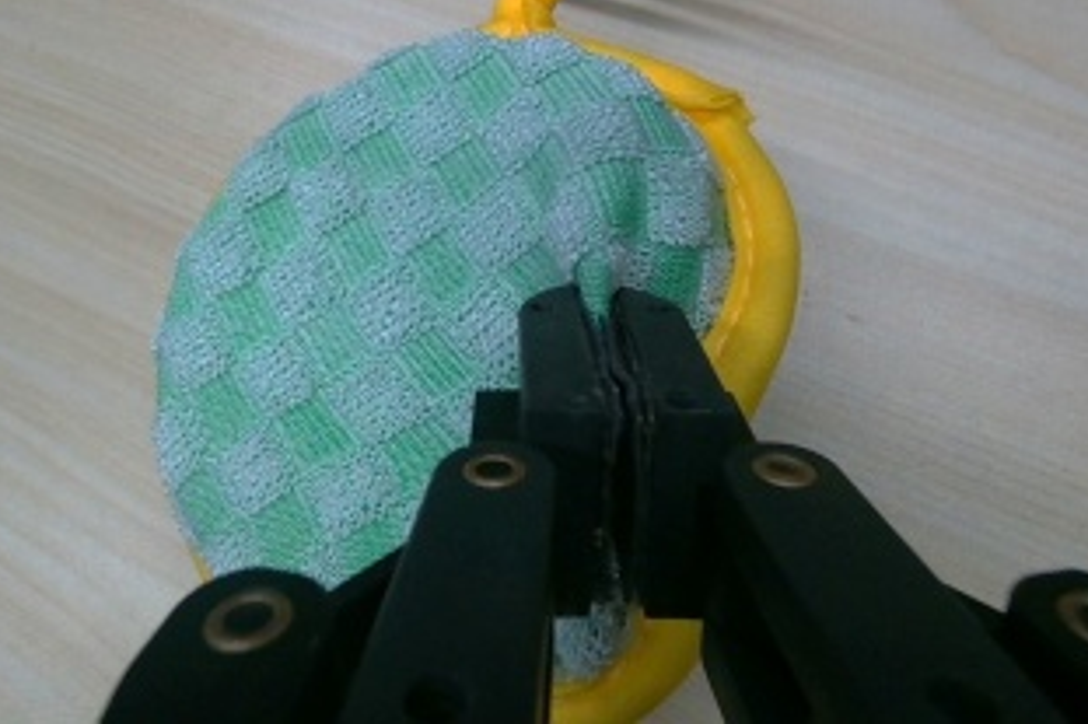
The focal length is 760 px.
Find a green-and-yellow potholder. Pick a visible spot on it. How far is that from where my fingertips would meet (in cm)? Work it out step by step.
Where the fingertips would meet: at (587, 348), depth ≈ 11.2 cm
Green-and-yellow potholder: at (526, 162), depth ≈ 11.6 cm
Forward = object depth − fingertip depth = 11.6 − 11.2 = 0.4 cm
Right of the fingertips ≈ -0.9 cm
Down from the fingertips ≈ -2.8 cm
Distance = √(forward² + right² + down²) = √(0.4² + (-0.9)² + (-2.8)²) = 3.0 cm
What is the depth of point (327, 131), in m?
0.131
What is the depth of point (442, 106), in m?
0.126
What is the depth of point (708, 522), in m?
0.075
